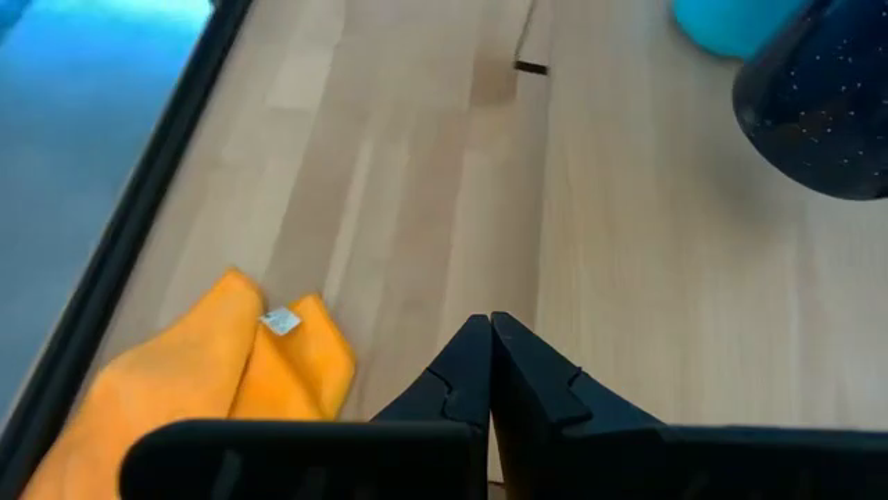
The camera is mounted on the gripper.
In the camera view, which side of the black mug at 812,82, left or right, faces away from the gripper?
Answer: right
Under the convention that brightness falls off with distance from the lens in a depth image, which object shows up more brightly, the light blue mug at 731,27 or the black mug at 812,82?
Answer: the black mug
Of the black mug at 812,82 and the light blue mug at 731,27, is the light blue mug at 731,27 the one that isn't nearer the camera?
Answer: yes
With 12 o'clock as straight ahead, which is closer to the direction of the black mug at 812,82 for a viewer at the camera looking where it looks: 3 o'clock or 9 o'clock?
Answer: 3 o'clock
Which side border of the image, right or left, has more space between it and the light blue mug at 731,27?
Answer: left
